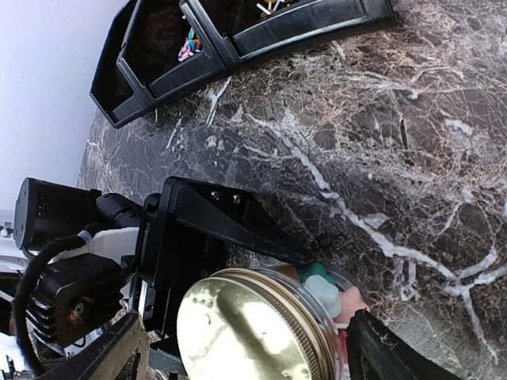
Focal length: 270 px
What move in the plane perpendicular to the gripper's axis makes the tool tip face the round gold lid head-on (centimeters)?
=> left 0.3 centimetres; down 0.7 centimetres
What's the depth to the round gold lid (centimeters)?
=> 9.9 centimetres
